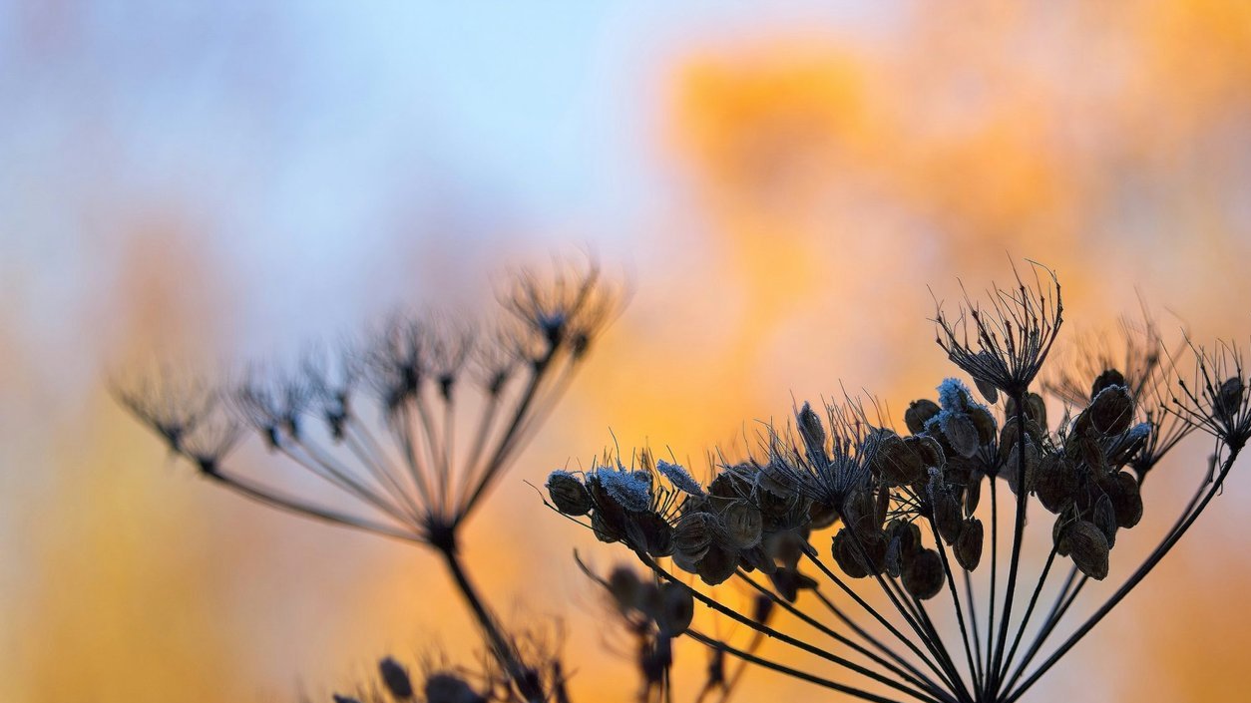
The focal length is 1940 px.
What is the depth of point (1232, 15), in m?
0.46
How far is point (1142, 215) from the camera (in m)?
0.47
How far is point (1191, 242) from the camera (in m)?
0.47
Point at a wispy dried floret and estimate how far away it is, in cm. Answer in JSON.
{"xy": [939, 510], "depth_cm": 24.2}
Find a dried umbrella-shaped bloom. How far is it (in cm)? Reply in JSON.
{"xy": [393, 415], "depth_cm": 34.5}
